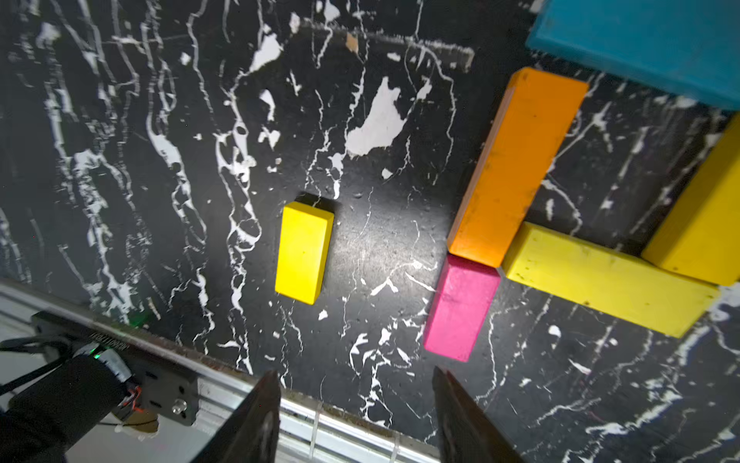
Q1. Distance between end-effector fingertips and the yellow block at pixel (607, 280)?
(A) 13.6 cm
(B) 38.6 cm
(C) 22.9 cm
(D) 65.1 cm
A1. (A)

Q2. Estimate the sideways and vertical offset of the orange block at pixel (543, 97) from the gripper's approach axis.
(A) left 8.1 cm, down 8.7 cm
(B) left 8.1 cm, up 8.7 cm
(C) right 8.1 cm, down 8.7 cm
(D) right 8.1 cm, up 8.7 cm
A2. (D)

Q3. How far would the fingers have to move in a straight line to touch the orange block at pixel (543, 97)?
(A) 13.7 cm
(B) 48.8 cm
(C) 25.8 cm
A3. (A)

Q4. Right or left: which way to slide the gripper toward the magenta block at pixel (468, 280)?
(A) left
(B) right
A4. (B)

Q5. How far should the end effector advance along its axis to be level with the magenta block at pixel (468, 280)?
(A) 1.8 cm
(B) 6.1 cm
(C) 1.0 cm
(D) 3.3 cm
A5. (B)

